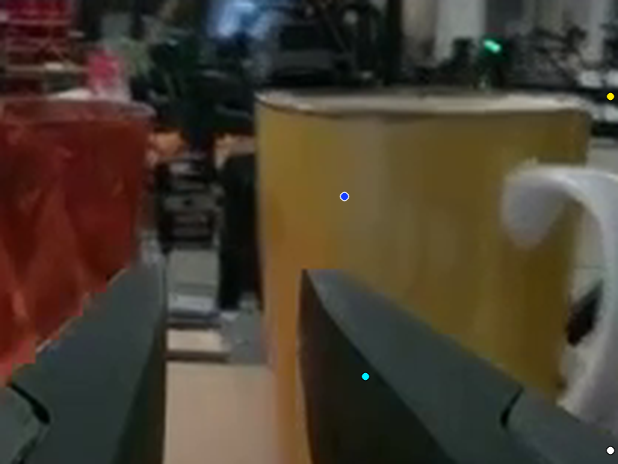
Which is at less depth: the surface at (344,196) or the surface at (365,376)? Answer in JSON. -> {"value": "surface at (365,376)"}
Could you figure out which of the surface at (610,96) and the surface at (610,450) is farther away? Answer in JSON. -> {"value": "surface at (610,96)"}
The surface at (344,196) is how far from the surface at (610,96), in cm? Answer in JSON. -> {"value_cm": 162.7}
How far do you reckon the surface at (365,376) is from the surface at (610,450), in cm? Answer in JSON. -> {"value_cm": 2.2}
